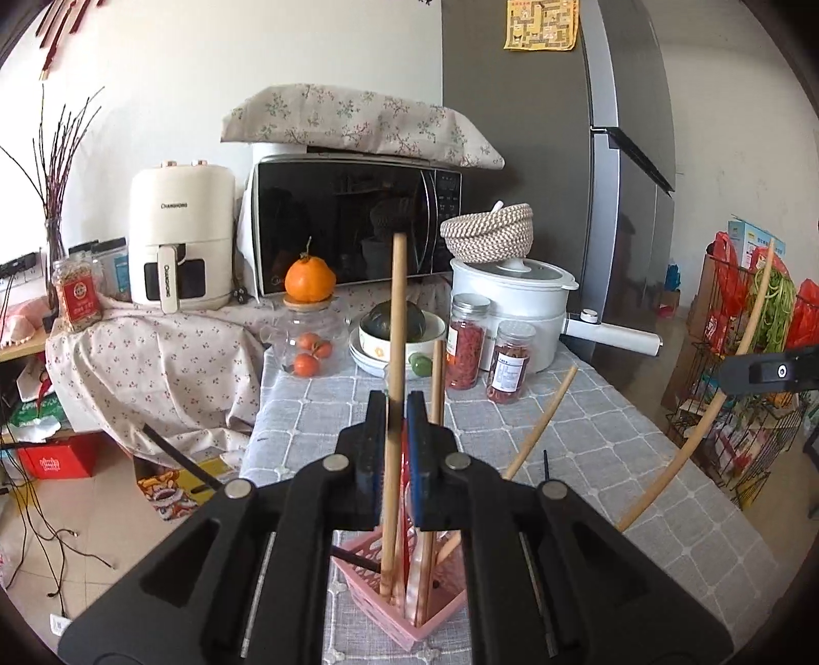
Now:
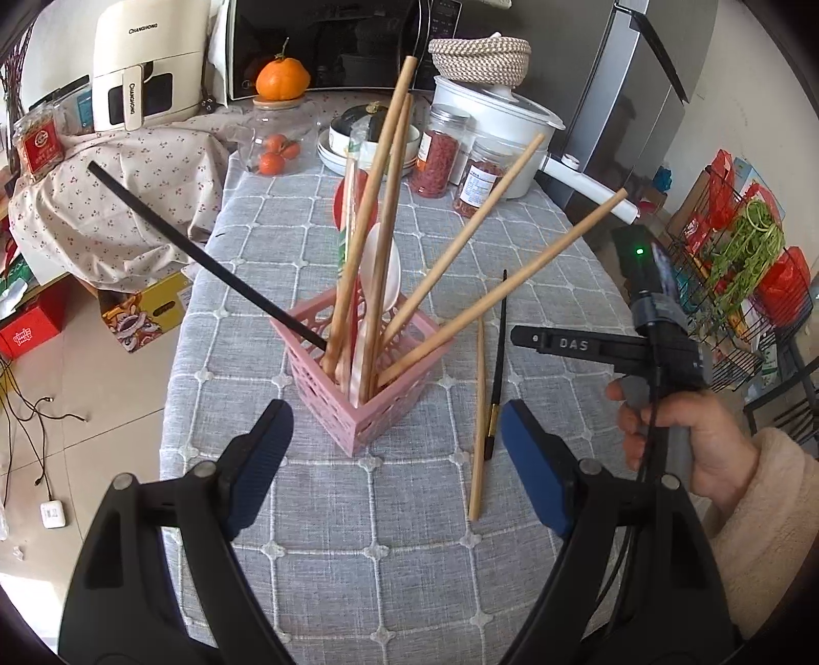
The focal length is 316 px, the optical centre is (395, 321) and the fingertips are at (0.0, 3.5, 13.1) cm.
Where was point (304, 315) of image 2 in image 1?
[359, 548]
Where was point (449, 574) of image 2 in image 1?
out of view
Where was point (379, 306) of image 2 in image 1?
[430, 538]
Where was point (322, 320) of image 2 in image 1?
[376, 548]
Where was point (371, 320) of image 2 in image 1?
[424, 550]
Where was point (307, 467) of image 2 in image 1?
[364, 660]
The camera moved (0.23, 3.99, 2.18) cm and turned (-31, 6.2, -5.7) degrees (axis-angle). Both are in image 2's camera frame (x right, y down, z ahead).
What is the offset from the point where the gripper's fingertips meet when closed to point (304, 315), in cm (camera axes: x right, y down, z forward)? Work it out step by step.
Same point in image 1: (359, 548)
Lens distortion: too large to triangulate
Estimated depth ~ 17.8 cm
Right of the camera ~ -5.3 cm
Down from the camera ~ -0.4 cm
From the fingertips = (right, down, depth) - fingertips = (-5.3, -0.4, 17.8) - (0.0, 3.5, 13.1) = (-5.3, -3.9, 4.7) cm
Between the fingers? no
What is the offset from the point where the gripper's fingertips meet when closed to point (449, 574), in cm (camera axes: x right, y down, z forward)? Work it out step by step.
Same point in image 1: out of view, so can't triangulate
Estimated depth ~ 17.0 cm
Right of the camera ~ 3.8 cm
Down from the camera ~ 18.1 cm
From the fingertips = (right, down, depth) - fingertips = (3.8, 18.1, 17.0) - (0.0, 3.5, 13.1) = (3.8, 14.6, 3.9) cm
Between the fingers? no
